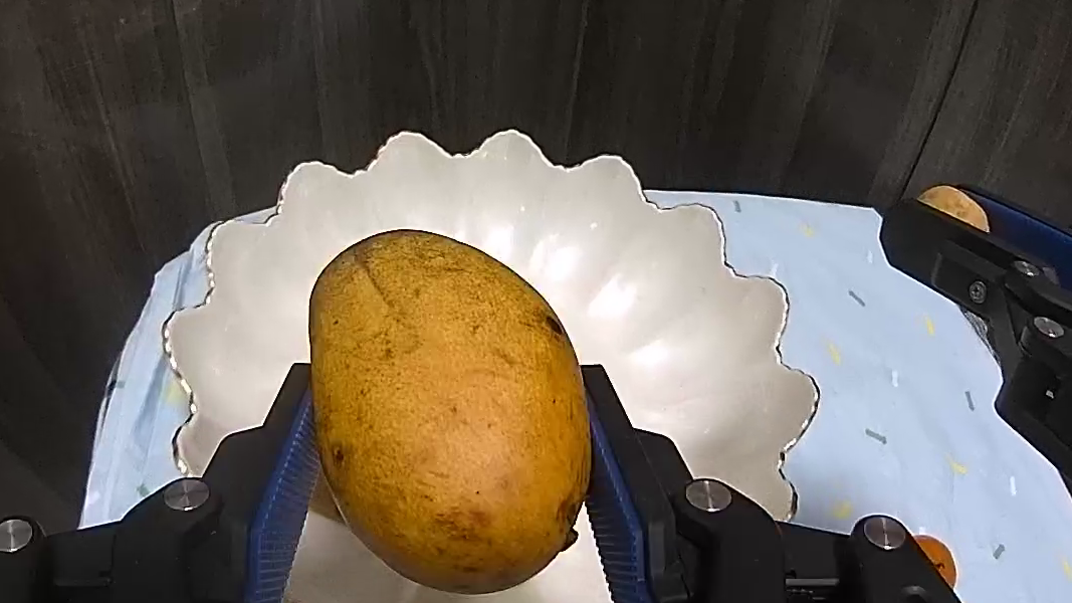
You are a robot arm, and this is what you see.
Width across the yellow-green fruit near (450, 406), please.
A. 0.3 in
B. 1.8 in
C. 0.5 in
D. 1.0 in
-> B
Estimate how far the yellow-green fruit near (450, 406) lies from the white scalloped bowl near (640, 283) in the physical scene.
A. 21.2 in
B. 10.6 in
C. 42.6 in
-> B
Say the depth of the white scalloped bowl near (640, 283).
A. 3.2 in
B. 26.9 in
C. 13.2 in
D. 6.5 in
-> C
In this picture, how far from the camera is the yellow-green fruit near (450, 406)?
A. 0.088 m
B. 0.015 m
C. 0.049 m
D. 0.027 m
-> A
